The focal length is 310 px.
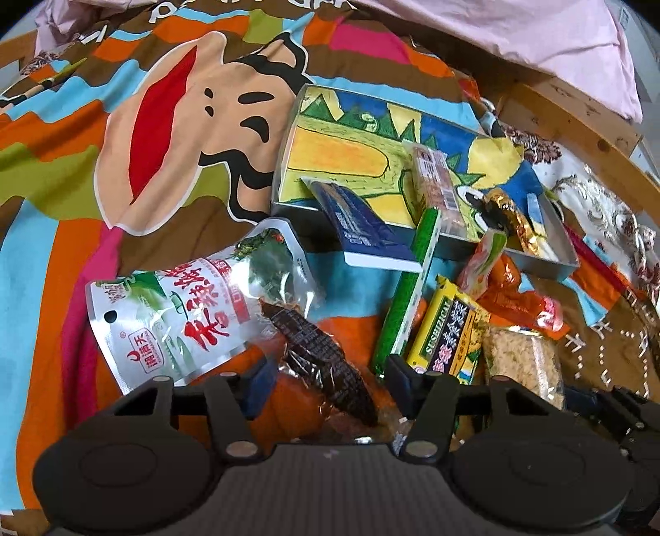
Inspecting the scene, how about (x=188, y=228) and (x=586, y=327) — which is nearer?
(x=188, y=228)

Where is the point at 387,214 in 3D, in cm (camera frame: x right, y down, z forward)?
(5.3, -6.9, 28.7)

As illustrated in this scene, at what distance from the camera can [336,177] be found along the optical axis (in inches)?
11.85

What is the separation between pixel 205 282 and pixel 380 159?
266 mm

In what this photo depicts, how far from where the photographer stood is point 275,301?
0.186 meters

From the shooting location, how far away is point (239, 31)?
30.7 cm

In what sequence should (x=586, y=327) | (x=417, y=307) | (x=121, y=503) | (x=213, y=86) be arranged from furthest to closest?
(x=213, y=86)
(x=586, y=327)
(x=417, y=307)
(x=121, y=503)

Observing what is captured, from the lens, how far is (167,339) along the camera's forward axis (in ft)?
0.443

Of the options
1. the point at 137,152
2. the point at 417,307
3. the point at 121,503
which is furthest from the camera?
the point at 137,152

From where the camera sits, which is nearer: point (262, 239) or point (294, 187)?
point (262, 239)

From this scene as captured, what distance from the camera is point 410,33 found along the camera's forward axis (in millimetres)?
483

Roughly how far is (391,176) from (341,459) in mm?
317

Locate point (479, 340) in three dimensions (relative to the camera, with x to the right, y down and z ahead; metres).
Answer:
(0.108, 0.040, 0.203)

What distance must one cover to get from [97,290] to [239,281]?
0.086 metres

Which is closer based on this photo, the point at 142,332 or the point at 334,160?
the point at 142,332

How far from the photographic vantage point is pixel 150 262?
176mm

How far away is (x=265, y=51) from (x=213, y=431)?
0.450 meters

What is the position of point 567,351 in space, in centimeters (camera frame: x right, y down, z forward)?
(20.7, 5.8, 20.4)

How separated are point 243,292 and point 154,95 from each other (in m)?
0.258

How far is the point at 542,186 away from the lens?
0.376 meters

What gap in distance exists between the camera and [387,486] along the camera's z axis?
4.8cm

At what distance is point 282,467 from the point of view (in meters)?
0.054

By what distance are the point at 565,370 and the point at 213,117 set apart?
16.17 inches
